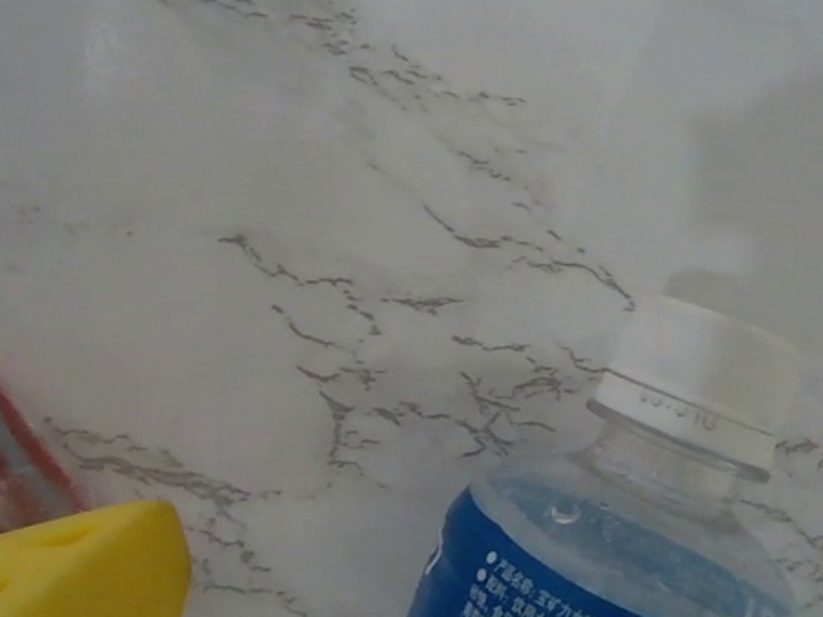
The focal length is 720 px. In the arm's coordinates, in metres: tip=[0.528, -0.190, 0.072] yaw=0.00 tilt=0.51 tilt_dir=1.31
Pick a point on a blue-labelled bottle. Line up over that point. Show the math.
Blue-labelled bottle: at (598, 616)
Where the gripper would land: (494, 510)
Error right in the image ≈ 0.012 m
Error up in the image ≈ -0.010 m
Image right, in the arm's axes = (cos(yaw), sin(yaw)) = (cos(0.00), sin(0.00)) = (1.000, 0.000)
Image up, in the arm's axes = (-sin(yaw), cos(yaw)) = (0.000, 1.000)
Move = error right × image right + error up × image up = 0.012 × (1.000, 0.000) + (-0.010) × (0.000, 1.000) = (0.012, -0.010) m
Target = tip + move = (0.528, -0.190) + (0.012, -0.010) = (0.540, -0.200) m
Length of the move = √(0.012² + (-0.010)²) = 0.016 m
Lined up before the move (within 0.02 m)? 0.016 < 0.02, so yes
